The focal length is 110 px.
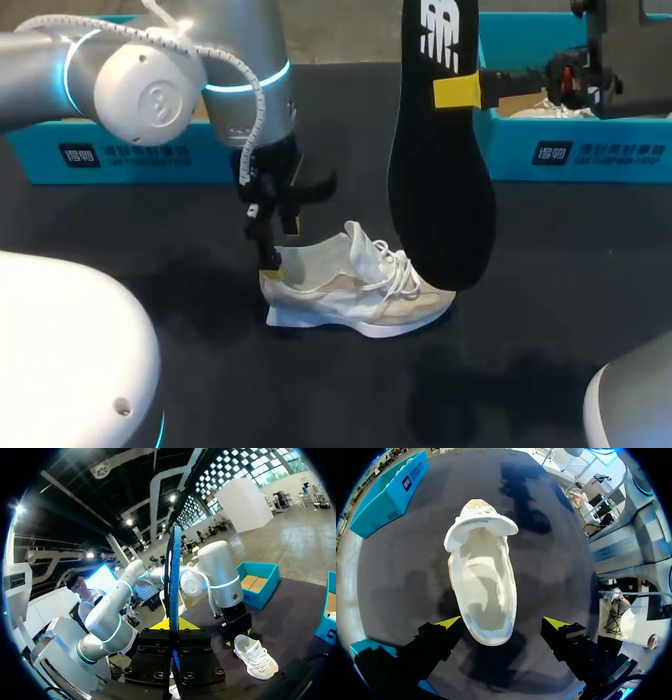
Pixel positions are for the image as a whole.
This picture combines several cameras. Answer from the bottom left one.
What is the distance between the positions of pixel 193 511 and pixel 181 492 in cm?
176.1

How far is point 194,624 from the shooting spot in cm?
79.8

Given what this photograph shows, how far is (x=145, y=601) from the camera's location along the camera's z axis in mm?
3393

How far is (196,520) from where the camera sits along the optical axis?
7.102 meters

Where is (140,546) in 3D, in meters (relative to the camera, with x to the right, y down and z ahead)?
(-2.449, -2.079, 7.168)

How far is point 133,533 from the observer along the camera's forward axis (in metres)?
6.889

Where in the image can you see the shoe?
(255, 656)

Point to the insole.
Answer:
(172,575)

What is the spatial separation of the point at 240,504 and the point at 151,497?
15.401 feet

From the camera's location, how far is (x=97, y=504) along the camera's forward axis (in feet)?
10.404

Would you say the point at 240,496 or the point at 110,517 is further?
the point at 110,517

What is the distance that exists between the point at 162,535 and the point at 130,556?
264.2 centimetres

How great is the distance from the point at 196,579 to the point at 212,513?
7710 mm

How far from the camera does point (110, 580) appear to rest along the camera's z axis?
1768 millimetres

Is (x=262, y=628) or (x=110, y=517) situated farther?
(x=110, y=517)

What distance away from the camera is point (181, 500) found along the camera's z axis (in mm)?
6747

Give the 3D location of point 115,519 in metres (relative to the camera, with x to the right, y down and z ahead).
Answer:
(-3.299, -3.205, 4.859)

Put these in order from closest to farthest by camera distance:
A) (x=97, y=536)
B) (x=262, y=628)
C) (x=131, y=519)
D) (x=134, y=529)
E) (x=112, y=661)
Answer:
(x=262, y=628) < (x=112, y=661) < (x=97, y=536) < (x=131, y=519) < (x=134, y=529)

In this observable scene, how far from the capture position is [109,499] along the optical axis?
11.209 feet
